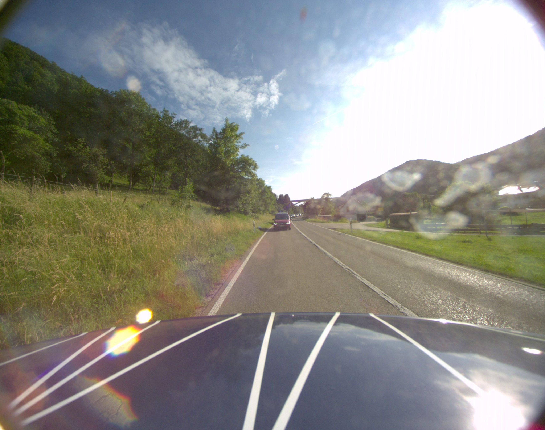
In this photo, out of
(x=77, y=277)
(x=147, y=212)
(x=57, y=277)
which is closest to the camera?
(x=57, y=277)

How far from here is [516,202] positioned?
2708 inches

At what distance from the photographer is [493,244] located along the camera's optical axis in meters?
11.2

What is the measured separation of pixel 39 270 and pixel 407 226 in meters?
27.9

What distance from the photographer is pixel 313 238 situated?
1304 centimetres

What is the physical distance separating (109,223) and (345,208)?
66.9 m

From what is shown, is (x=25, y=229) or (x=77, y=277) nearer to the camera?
(x=77, y=277)

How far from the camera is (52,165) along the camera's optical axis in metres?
25.0

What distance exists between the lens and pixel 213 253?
8.34m

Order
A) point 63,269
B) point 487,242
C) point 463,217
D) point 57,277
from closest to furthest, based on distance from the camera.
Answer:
1. point 57,277
2. point 63,269
3. point 487,242
4. point 463,217

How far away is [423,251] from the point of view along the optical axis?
7.76 meters

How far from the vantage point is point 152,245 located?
6.66 m

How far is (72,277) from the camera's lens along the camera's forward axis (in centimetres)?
397

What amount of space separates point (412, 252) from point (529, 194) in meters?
101

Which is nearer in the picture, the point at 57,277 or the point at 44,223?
the point at 57,277

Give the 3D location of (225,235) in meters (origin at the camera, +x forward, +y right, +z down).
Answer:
(12.29, -3.08, 1.15)

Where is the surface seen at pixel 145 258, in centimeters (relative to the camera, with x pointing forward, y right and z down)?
(571, -383, 123)

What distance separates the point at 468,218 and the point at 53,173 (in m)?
69.2

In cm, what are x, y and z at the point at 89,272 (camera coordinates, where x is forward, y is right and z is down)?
(431, -415, 125)

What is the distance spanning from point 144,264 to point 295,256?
5.07 metres

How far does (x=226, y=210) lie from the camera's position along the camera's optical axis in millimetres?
27911

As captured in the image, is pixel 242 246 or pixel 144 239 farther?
pixel 242 246

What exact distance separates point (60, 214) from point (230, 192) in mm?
19118
